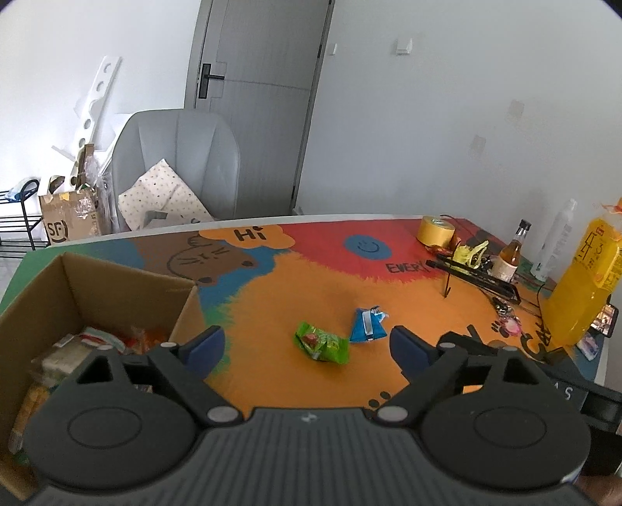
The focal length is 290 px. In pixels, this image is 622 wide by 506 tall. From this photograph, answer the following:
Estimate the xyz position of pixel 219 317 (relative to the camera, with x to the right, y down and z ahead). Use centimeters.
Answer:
(-10.0, 6.4, 31.4)

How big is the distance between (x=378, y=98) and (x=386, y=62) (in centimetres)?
19.3

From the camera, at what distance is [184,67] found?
1292mm

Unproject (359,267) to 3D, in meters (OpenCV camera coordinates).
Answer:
(0.082, 0.010, 0.456)

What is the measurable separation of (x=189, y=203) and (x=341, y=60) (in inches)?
49.64

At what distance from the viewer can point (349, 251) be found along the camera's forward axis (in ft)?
1.62

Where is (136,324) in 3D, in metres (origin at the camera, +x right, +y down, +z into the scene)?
(-0.158, 0.058, 0.228)

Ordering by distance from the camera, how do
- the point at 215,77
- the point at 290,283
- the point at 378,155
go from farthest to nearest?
the point at 215,77 > the point at 378,155 > the point at 290,283

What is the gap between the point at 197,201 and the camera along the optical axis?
924 mm

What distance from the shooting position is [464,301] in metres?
0.42

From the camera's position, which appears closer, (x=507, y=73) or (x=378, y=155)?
(x=507, y=73)

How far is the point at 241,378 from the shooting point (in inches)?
9.89

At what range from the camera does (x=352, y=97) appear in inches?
53.97

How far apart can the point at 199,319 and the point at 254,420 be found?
6.63 inches

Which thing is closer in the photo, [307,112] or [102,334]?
[102,334]

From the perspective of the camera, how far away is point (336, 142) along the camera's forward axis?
157.0 cm

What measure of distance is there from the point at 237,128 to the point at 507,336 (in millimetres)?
1775

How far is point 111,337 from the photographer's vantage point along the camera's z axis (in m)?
0.22

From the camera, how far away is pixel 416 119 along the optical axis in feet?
3.34

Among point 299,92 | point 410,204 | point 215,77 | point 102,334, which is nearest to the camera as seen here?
point 102,334

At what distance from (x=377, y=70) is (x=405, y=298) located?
4.118 ft

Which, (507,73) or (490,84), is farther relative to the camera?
(490,84)

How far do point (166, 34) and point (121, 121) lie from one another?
0.57 m
